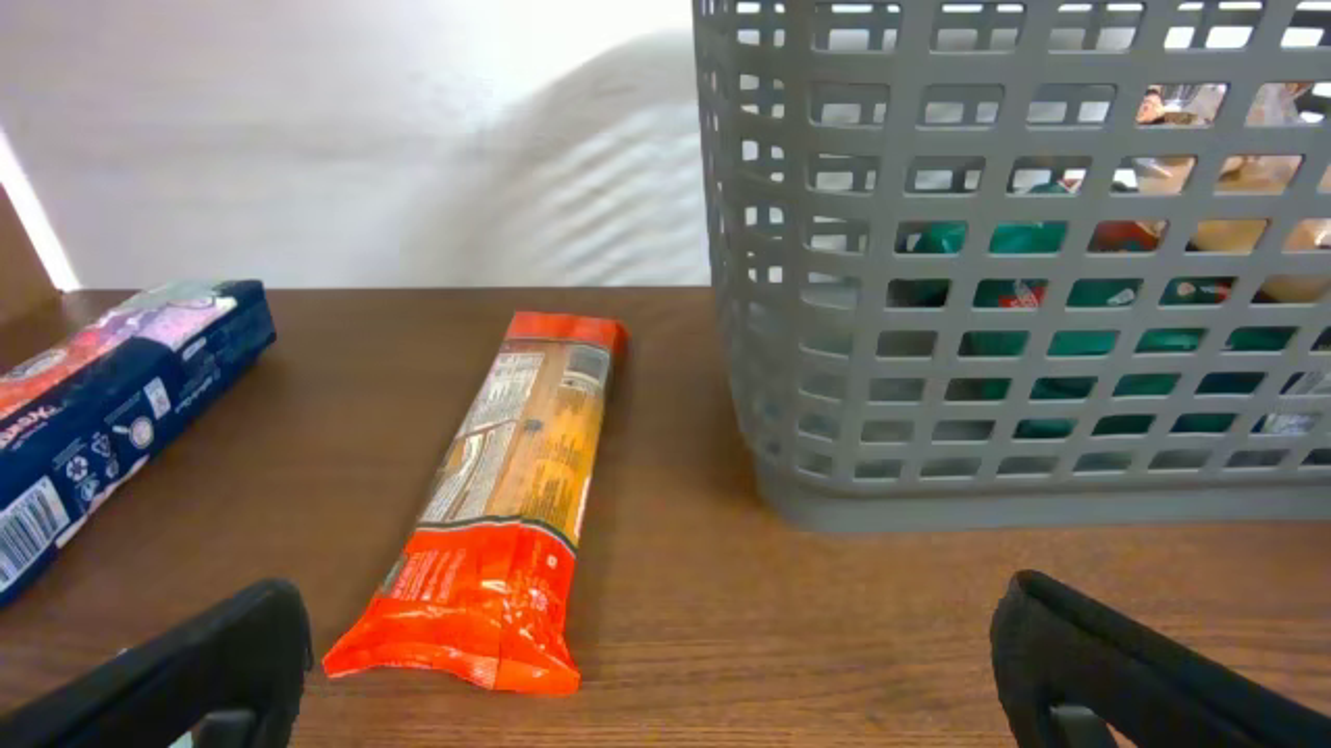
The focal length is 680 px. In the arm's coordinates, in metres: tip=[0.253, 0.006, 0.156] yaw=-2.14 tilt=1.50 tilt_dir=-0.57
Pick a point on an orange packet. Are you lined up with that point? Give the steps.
Orange packet: pixel (464, 613)
Where the gripper would land if lowered vertically: below the image
Offset right in the image ≈ -0.078 m
Offset up in the image ≈ 0.116 m
Image right, in the arm's axes = (cos(yaw), sin(yaw)) = (cos(-2.14), sin(-2.14)) = (-0.539, -0.842)
Image up, in the arm's axes = (-sin(yaw), cos(yaw)) = (0.842, -0.539)
Move = offset right × image right + offset up × image up = -0.078 × (-0.539, -0.842) + 0.116 × (0.842, -0.539) = (0.140, 0.003) m
Goal = tip + move = (0.253, 0.006) + (0.140, 0.003) = (0.393, 0.009) m
Distance to move = √(0.140² + 0.003²) = 0.140 m
Lined up (within 0.02 m)? 0.140 ≥ 0.02, so no
